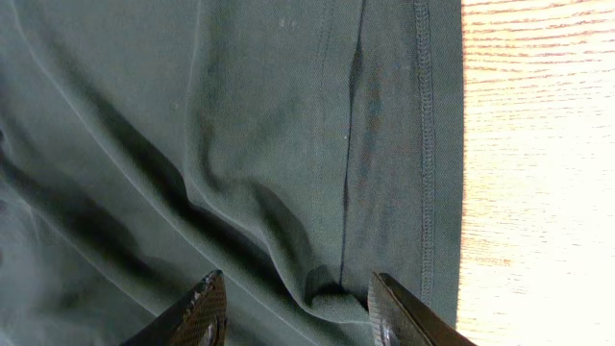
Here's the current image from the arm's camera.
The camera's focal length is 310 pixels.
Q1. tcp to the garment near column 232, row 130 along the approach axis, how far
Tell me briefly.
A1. About 116 mm.

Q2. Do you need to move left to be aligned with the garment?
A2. Yes

